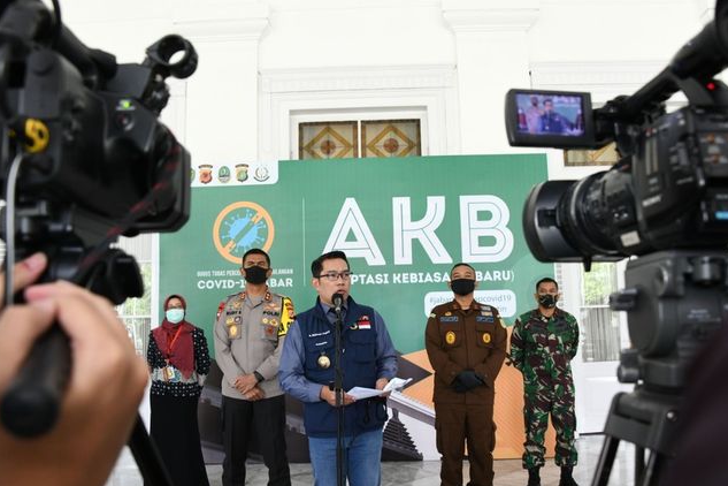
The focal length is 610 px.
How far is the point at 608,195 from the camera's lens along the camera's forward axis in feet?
4.89

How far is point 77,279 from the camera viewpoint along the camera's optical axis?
75 centimetres

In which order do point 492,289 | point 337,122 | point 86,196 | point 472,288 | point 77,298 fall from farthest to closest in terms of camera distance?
point 337,122
point 492,289
point 472,288
point 86,196
point 77,298

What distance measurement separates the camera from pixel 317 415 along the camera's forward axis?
3.28 m

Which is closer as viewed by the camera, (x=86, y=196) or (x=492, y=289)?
(x=86, y=196)

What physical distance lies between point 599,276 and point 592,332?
60cm

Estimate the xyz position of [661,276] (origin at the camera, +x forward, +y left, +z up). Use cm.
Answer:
(130, -64, -7)

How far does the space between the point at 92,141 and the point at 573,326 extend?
15.0 ft

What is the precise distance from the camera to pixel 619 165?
1485 millimetres

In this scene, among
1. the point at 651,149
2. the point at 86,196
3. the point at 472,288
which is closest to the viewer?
the point at 86,196

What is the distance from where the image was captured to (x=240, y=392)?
4.33m

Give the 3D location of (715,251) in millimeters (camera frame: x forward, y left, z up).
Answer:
(1326, -774, -19)

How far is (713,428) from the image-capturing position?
33cm

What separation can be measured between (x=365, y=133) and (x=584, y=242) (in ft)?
17.3

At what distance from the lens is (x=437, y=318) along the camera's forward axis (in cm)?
442

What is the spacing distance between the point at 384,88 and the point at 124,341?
6.29 m

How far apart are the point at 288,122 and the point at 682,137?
5.56 metres

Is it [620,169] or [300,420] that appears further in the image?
[300,420]

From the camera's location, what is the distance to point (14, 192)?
2.33ft

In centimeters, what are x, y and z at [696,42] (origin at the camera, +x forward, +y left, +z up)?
(134, -74, 45)

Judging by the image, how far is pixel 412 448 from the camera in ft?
17.6

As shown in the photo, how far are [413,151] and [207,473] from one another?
12.5 ft

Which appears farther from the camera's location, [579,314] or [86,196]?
[579,314]
